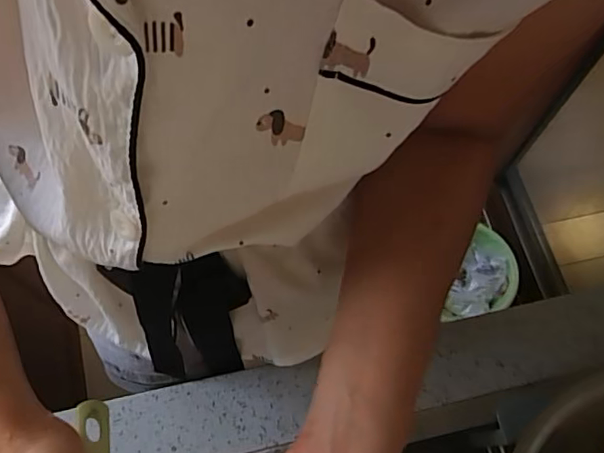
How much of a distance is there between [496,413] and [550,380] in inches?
2.21

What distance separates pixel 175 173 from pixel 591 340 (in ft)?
1.47

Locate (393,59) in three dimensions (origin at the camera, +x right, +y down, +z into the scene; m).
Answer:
(0.034, -0.061, 0.212)

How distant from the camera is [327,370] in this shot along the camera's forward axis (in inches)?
11.76

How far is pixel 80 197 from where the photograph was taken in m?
0.24

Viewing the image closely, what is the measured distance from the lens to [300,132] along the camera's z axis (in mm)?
235

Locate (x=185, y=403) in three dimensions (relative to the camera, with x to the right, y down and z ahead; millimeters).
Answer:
(-108, 164, 469)

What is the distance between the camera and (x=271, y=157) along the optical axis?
24.3cm

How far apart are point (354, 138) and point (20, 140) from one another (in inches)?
6.93

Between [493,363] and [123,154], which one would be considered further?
[493,363]

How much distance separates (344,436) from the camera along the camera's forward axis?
10.54 inches

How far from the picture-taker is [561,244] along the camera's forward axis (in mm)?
1451

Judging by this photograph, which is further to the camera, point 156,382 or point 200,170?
point 156,382

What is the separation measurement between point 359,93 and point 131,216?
0.368 ft

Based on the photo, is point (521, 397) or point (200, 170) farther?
point (521, 397)

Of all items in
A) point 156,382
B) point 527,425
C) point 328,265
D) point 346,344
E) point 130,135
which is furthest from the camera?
point 156,382

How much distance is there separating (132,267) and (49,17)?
12.5 cm

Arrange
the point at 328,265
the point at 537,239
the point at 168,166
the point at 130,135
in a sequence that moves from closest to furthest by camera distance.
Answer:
the point at 130,135
the point at 168,166
the point at 328,265
the point at 537,239

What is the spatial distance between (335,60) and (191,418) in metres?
0.36

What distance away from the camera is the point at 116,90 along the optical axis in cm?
18.6

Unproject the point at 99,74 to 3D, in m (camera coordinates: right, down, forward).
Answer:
(-0.069, -0.050, 0.185)

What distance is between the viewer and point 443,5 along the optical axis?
199 millimetres

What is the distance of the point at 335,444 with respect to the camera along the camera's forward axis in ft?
0.88
